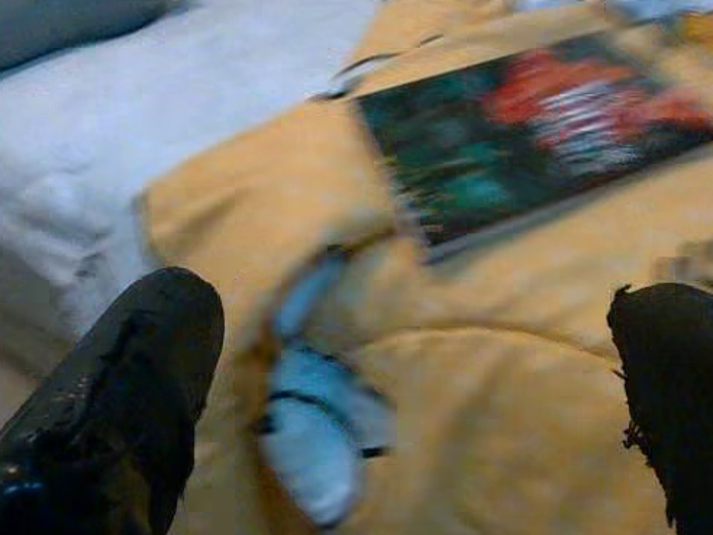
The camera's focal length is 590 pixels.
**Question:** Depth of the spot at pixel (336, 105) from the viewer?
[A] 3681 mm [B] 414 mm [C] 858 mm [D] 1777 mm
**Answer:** B

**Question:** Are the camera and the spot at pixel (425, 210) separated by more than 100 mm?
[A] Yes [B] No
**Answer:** A

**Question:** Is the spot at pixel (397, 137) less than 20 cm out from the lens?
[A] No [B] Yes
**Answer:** A

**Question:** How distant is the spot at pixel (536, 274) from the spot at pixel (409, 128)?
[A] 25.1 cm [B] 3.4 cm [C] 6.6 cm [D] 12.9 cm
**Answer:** D

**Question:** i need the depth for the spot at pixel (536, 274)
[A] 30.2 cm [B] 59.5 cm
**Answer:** A

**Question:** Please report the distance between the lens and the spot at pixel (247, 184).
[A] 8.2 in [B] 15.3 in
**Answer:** B

